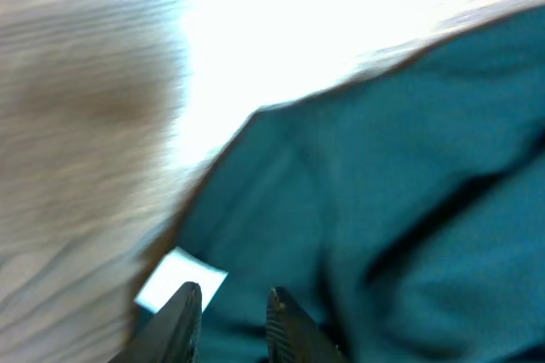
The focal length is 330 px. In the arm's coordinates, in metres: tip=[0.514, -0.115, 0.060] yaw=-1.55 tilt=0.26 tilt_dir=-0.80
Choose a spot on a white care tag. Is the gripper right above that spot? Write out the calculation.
White care tag: pixel (180, 268)
Where the gripper would land: (208, 215)
Gap right in the picture ≈ -0.014 m
Gap up in the picture ≈ -0.026 m
Picture right, in the arm's axes = (cos(yaw), sin(yaw)) = (cos(-1.55), sin(-1.55)) = (0.021, -1.000)
Picture up, in the arm's axes = (-sin(yaw), cos(yaw)) = (1.000, 0.021)
Move = gap right × picture right + gap up × picture up = -0.014 × (0.021, -1.000) + (-0.026) × (1.000, 0.021) = (-0.026, 0.013) m
New position = tip + move = (0.514, -0.115) + (-0.026, 0.013) = (0.488, -0.102) m
Distance to move = √((-0.026)² + 0.013²) = 0.029 m
Lined up (within 0.02 m)? 0.029 ≥ 0.02, so no
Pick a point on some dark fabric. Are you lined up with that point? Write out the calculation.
Dark fabric: pixel (400, 149)
Where the gripper would land: (208, 215)
Gap right in the picture ≈ 0.099 m
Gap up in the picture ≈ 0.030 m
Picture right, in the arm's axes = (cos(yaw), sin(yaw)) = (cos(-1.55), sin(-1.55)) = (0.021, -1.000)
Picture up, in the arm's axes = (-sin(yaw), cos(yaw)) = (1.000, 0.021)
Move = gap right × picture right + gap up × picture up = 0.099 × (0.021, -1.000) + 0.030 × (1.000, 0.021) = (0.032, -0.098) m
New position = tip + move = (0.514, -0.115) + (0.032, -0.098) = (0.546, -0.213) m
Distance to move = √(0.032² + (-0.098)²) = 0.103 m
Lined up (within 0.02 m)? 0.103 ≥ 0.02, so no
